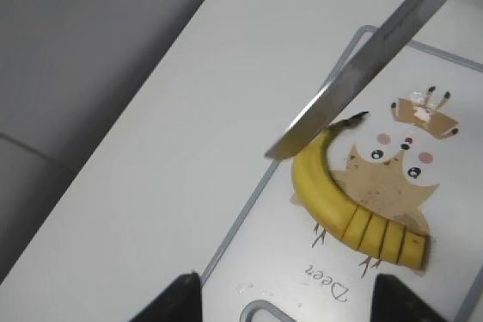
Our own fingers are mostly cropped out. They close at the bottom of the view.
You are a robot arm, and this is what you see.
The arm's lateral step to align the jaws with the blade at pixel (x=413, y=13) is forty-one millimetres right.
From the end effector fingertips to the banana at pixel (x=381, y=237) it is two hundred fifty-four millimetres.
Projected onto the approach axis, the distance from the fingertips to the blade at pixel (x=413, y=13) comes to forty-six millimetres.
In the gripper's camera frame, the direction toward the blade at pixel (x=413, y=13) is up.
